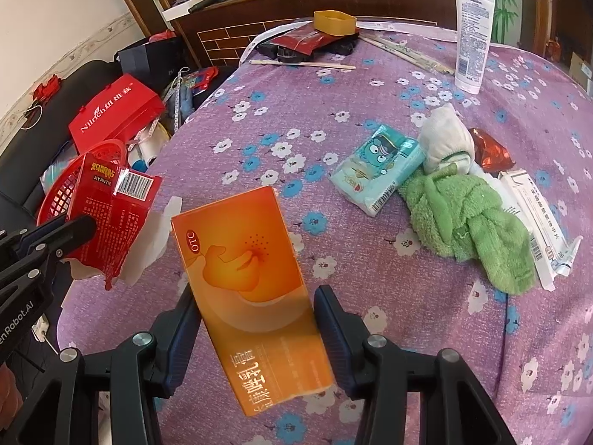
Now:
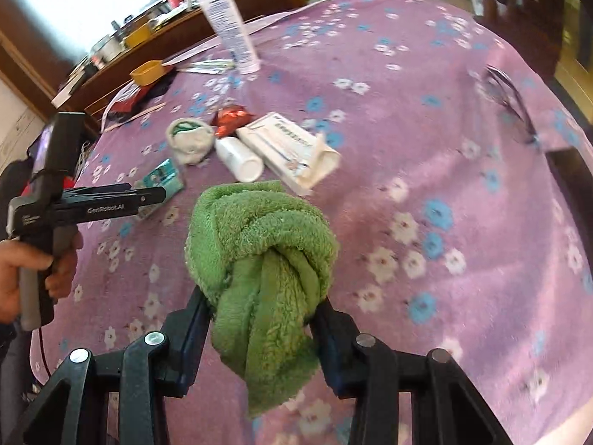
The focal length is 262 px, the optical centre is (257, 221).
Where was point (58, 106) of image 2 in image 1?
[167, 19]
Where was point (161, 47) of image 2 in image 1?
[319, 3]
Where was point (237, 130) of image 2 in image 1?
[501, 173]
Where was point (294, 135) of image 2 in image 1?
[546, 215]
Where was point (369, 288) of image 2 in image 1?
[556, 392]
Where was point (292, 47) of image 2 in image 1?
[503, 88]
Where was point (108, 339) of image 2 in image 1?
hidden
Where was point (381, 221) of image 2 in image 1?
[576, 336]
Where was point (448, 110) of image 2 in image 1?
out of view
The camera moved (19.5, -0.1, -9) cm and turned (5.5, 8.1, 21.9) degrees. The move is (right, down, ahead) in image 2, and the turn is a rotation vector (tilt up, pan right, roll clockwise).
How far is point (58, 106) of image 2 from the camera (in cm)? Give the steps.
Same point in image 1: (167, 19)
Lens distortion: too large to triangulate
Depth by eye ≈ 95.9 cm
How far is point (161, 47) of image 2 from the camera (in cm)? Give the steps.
Same point in image 1: (319, 3)
Lens distortion: too large to triangulate
Depth by eye ≈ 74.4 cm
